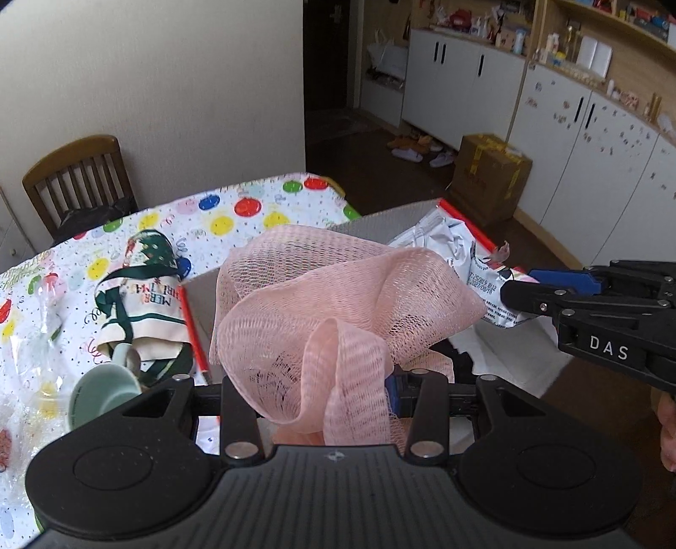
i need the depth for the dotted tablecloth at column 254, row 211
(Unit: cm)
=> 47.3 cm
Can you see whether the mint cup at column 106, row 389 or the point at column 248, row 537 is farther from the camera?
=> The mint cup at column 106, row 389
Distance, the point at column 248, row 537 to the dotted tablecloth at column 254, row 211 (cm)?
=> 47.5 cm
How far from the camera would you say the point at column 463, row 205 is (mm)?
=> 1740 mm
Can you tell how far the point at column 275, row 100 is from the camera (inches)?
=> 41.8 in
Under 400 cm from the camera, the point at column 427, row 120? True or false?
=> True
